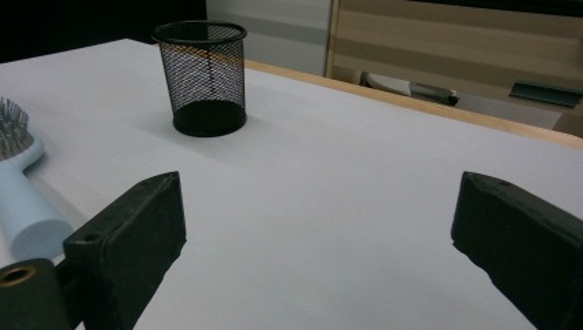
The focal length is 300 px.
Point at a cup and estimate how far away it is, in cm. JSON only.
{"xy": [201, 44], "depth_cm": 25.9}
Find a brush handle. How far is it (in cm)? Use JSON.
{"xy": [35, 226], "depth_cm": 17.7}
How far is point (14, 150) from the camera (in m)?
0.25
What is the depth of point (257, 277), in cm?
18.3
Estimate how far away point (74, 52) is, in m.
0.54
